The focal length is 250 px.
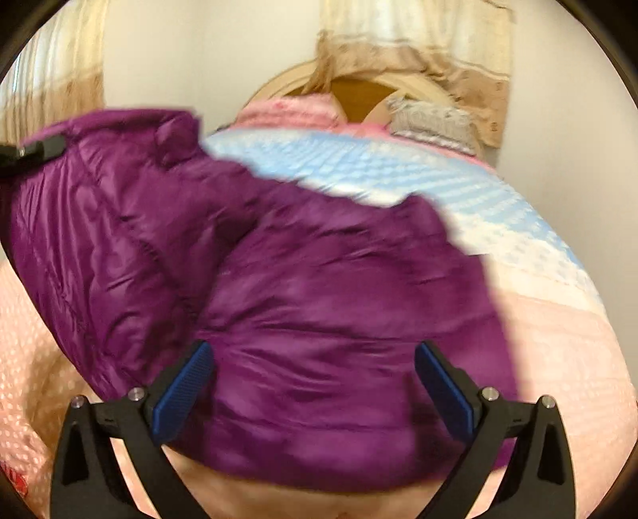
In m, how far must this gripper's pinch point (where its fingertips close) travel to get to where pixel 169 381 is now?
0.079

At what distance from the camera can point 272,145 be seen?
2.563 feet

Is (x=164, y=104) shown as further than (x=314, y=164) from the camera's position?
Yes

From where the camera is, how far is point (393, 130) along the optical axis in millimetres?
1220

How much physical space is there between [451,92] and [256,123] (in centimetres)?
136.1

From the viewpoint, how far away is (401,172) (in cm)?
60.6

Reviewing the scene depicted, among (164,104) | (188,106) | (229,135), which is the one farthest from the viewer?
(188,106)

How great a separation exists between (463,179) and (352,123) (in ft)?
3.558

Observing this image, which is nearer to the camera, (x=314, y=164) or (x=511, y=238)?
(x=511, y=238)

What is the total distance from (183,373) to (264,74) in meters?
2.105

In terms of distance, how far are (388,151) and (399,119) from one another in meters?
0.656

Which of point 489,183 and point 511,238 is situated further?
point 489,183

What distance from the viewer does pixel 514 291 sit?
26.6cm

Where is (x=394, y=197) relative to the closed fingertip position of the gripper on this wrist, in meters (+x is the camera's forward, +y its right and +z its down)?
(0.324, 0.161, -0.186)

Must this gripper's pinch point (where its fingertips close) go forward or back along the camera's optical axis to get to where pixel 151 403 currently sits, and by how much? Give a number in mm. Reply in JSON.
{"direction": "back", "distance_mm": 73}

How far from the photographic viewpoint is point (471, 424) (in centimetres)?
5.3

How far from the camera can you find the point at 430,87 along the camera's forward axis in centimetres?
116.0

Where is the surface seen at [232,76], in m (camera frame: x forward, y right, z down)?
(1.479, -0.666, -1.638)

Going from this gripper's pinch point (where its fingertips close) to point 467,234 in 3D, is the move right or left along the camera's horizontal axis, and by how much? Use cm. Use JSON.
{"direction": "right", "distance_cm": 27.6}

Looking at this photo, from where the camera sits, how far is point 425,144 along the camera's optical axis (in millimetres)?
1130

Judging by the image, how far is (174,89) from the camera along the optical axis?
1.403 meters

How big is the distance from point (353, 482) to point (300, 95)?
195.7 cm

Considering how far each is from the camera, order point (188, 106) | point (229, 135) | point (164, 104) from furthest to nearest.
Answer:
point (188, 106) > point (164, 104) > point (229, 135)

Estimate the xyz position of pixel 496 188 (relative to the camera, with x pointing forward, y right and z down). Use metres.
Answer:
(0.660, 0.660, -0.306)

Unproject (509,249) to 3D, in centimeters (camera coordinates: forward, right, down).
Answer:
(34.7, 36.8, -4.4)

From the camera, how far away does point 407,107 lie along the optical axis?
3.983 feet

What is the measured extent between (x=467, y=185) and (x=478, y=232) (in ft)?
1.117
